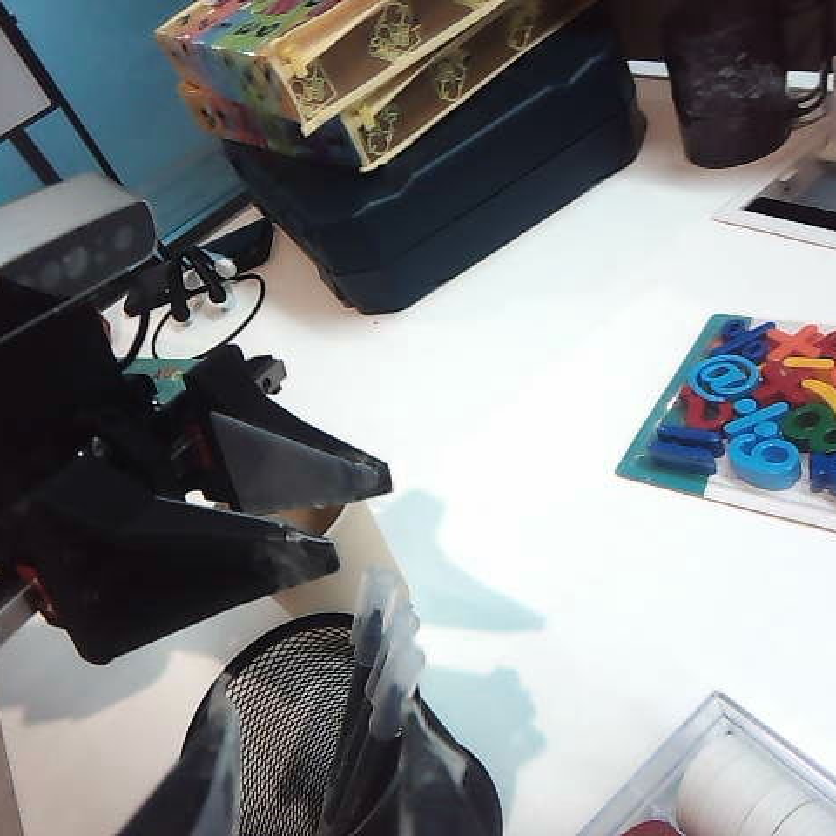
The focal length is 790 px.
Q1. By how much, and which way, is the pens at <382, 653> off to the side of the gripper? A rough figure will do. Tell me briefly.
A1. 4 mm to the right.

Q2. How would you describe where the pen container at <279, 742> is, relative to the fingers, on all three gripper axes? A rough figure will do. Tell me briefly.
A2. It needs 37 mm to the left, 189 mm down and 134 mm forward.

Q3. quick check: the number puzzle board at <800, 420> left or right of the tool tip
Tell me briefly.
A3. I'm going with right.

